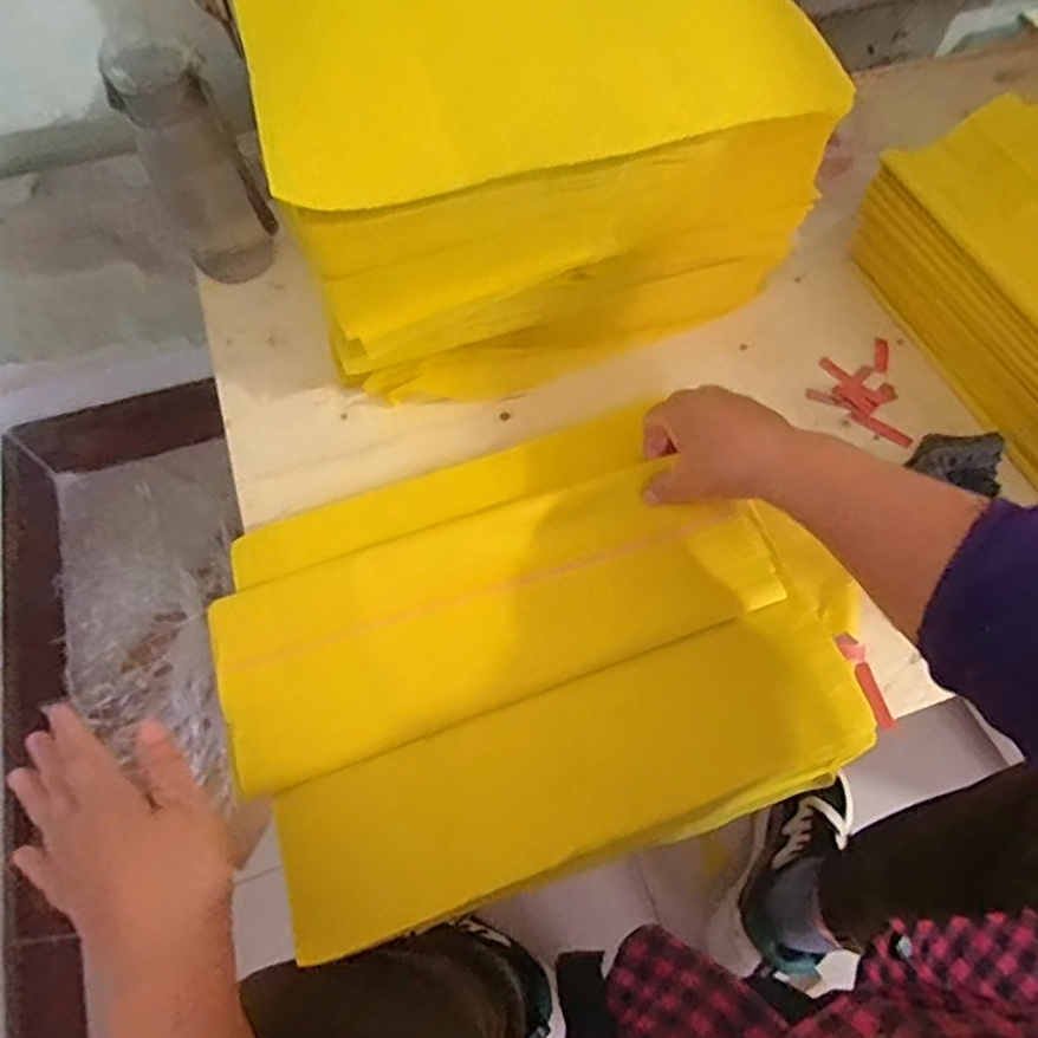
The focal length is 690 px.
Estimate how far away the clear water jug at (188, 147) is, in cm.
55.5
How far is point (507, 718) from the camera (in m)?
0.44
